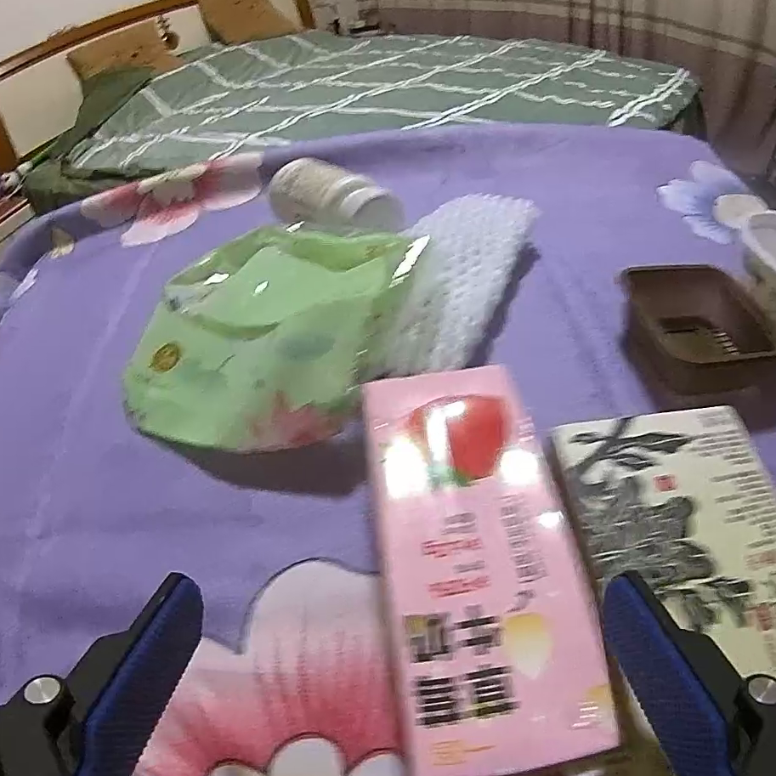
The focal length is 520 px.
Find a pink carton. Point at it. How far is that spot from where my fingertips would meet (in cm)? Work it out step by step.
Where the fingertips would meet: pixel (394, 577), depth ≈ 13.1 cm
Pink carton: pixel (501, 669), depth ≈ 11.1 cm
Ahead = object depth - fingertip depth = 11.1 - 13.1 = -2.0 cm
Right of the fingertips ≈ 2.5 cm
Down from the fingertips ≈ 1.8 cm
Total distance = √(ahead² + right² + down²) = √((-2.0)² + 2.5² + 1.8²) = 3.7 cm
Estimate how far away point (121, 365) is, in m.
0.254
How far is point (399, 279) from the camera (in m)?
0.205
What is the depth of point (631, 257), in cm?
27.8
